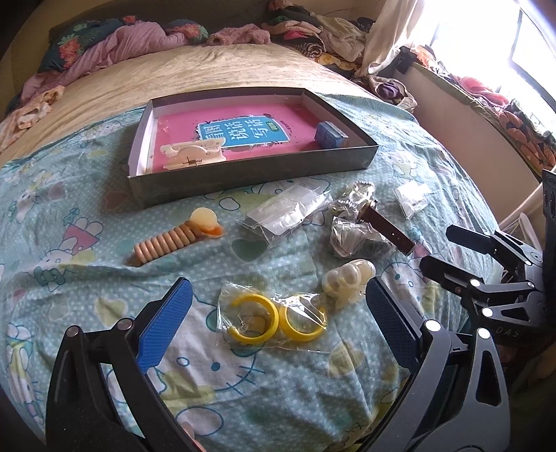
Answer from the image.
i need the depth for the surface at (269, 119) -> 324 mm.
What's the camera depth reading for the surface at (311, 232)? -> 201 mm.
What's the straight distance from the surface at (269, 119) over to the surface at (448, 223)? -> 326 mm.
